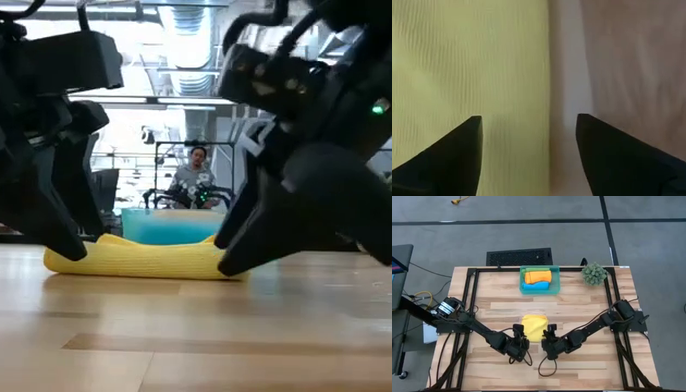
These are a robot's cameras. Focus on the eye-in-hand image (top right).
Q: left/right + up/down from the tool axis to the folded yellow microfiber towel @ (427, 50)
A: 49 mm to the left, 20 mm up
